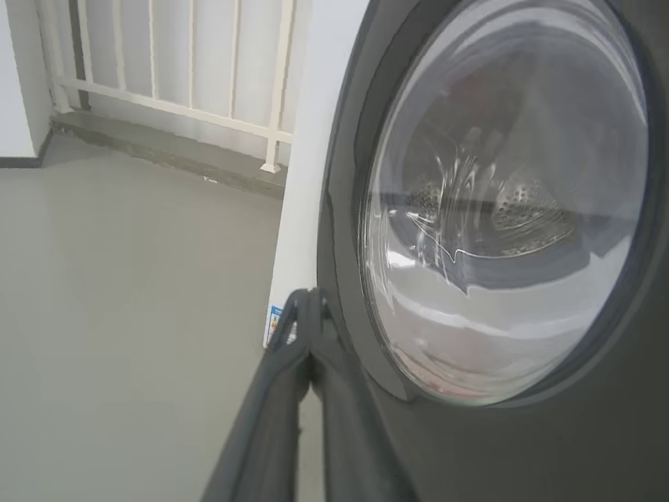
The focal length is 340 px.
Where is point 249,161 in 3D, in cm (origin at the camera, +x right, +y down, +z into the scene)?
(-35.8, -37.9, 144.6)

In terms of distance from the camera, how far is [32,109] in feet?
4.408

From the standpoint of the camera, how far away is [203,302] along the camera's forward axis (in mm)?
831

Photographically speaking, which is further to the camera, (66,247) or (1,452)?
(66,247)

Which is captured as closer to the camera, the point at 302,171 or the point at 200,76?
the point at 302,171

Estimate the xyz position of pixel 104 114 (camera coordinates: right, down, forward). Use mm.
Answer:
(-1139, -679, 1616)

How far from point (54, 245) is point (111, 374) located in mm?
538

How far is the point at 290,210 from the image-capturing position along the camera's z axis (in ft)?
1.840

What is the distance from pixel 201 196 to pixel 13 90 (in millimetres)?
845

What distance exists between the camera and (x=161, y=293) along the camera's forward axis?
823 millimetres

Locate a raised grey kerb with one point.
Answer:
(169, 156)

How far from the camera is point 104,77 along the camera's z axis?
1.488 meters

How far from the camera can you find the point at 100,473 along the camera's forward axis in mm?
450

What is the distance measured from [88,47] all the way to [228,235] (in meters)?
1.184

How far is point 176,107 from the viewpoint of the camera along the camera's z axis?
1421mm

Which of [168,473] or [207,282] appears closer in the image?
[168,473]

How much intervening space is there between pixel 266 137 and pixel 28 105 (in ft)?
3.345

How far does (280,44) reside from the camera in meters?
1.183
